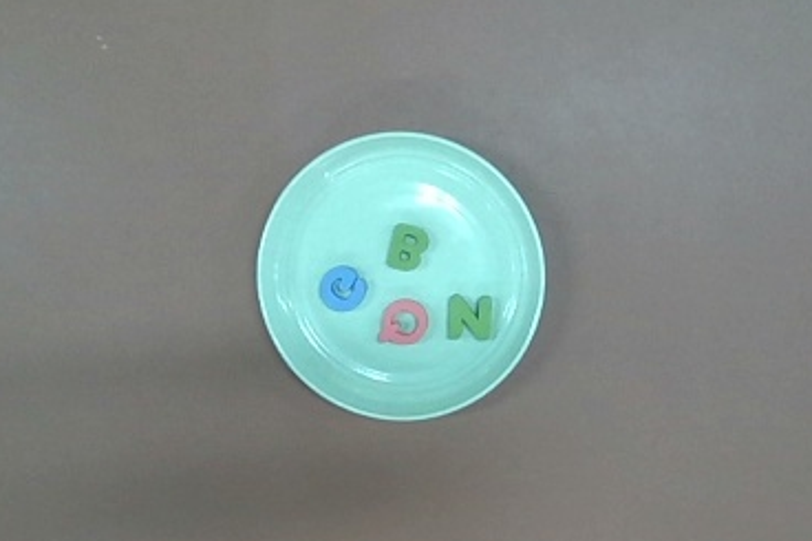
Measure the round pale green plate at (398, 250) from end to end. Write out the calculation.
Real size ≈ 19.8 cm
Edge pixels: (400, 133), (400, 420)
Size in pixels = 420 - 133 = 287 px
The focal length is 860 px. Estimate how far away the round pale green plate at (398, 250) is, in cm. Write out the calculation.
Depth = focal length × real size / size in pixels = 860 × 19.8 / 287 = 59.3 cm
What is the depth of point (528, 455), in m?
0.633
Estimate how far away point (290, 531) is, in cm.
64.9
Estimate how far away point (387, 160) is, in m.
0.591
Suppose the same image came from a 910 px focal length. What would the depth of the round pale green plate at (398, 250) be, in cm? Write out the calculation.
Depth = focal length × real size / size in pixels = 910 × 19.8 / 287 = 62.8 cm
